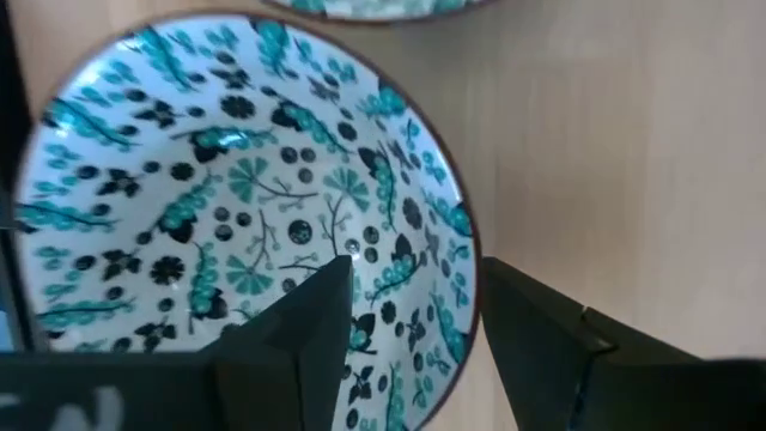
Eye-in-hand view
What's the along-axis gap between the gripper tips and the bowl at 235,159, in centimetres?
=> 4.3 cm.
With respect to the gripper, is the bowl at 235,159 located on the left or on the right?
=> Left.
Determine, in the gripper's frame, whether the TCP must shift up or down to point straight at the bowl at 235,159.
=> Up.
